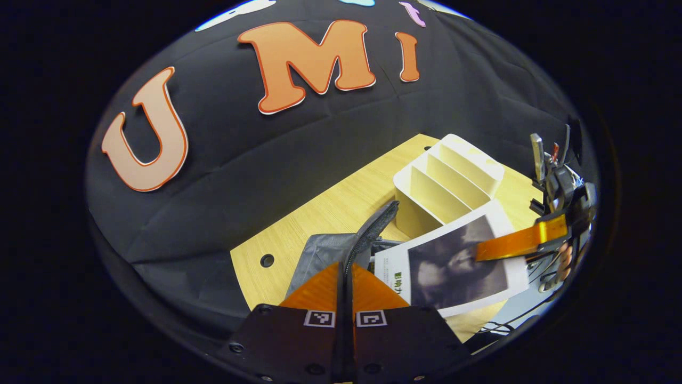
Is the cream bookshelf at 447,178 more than 1 m from where the picture was taken? (Y/N)
N.
Is the point at 249,116 more than 0.61 m from where the picture was taken? (Y/N)
N.
Is the grey schoolbag at 318,252 more than 0.9 m from where the picture was taken? (Y/N)
N.
Is the point at 354,278 more than 0.2 m from where the picture was taken? (Y/N)
N.
Is the wooden table at 330,207 more than 1 m from where the picture was taken? (Y/N)
N.
Is the point at 228,146 more than 0.5 m from where the picture was taken? (Y/N)
N.
Farther one, the point at 294,239 or the point at 399,223?
The point at 294,239.
Looking at this photo, what's the depth of the point at 407,72?
Around 0.470 m.
